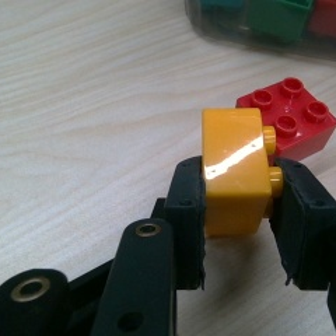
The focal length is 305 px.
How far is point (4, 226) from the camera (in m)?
0.117
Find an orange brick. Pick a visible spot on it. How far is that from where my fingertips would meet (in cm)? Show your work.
Where the fingertips would meet: at (238, 188), depth ≈ 11.4 cm
Orange brick: at (234, 168), depth ≈ 8.4 cm
Forward = object depth - fingertip depth = 8.4 - 11.4 = -3.0 cm
Right of the fingertips ≈ -0.4 cm
Down from the fingertips ≈ -0.7 cm
Distance = √(forward² + right² + down²) = √((-3.0)² + (-0.4)² + (-0.7)²) = 3.1 cm
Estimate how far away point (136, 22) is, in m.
0.192
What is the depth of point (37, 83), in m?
0.160
